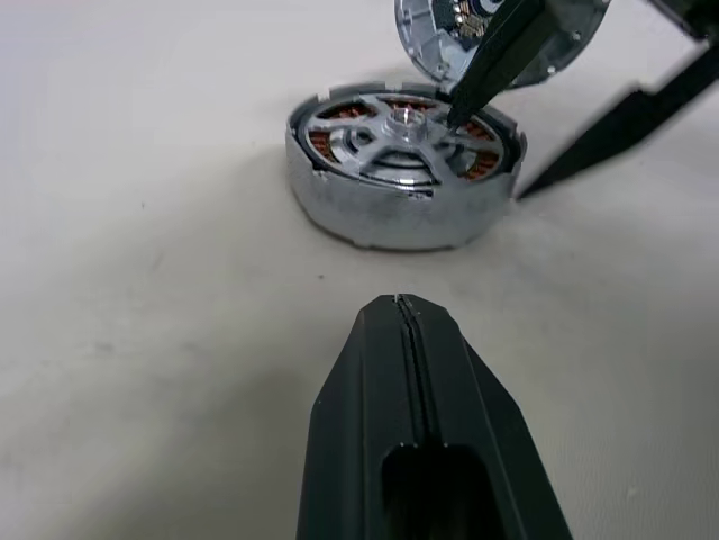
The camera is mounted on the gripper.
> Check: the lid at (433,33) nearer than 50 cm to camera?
Yes.
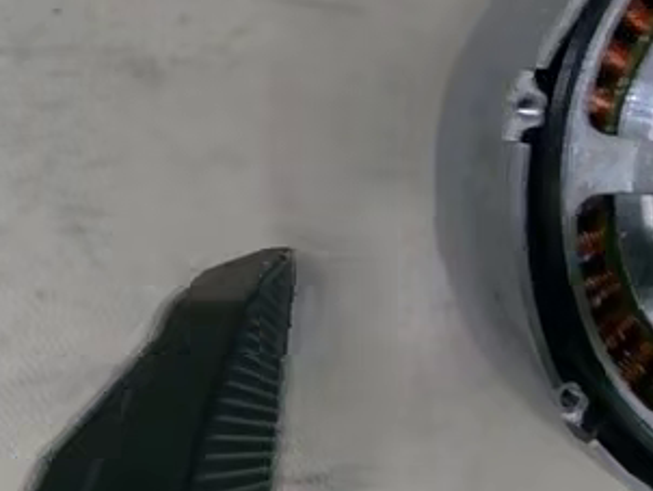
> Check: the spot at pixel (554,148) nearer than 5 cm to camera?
No.
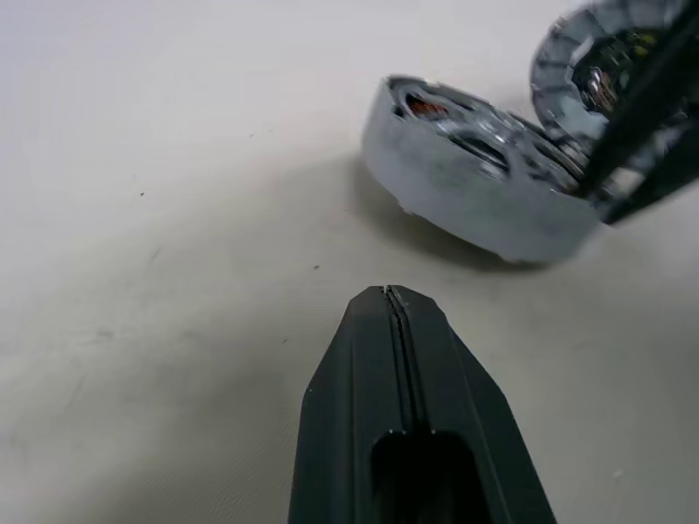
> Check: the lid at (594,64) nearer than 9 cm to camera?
No.
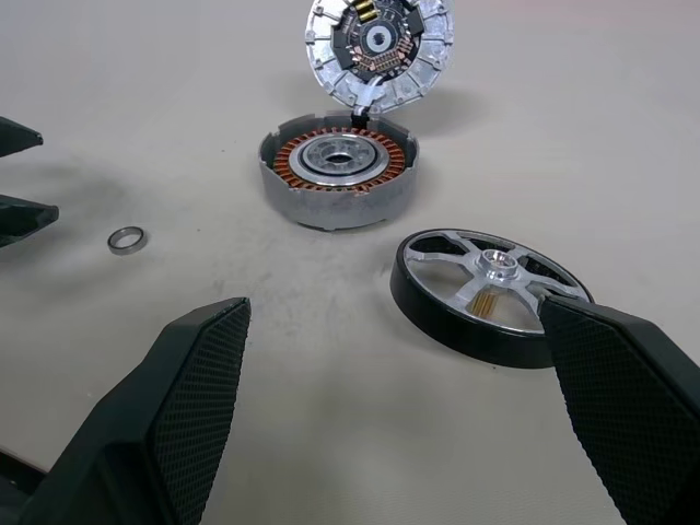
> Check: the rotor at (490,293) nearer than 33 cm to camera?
Yes.
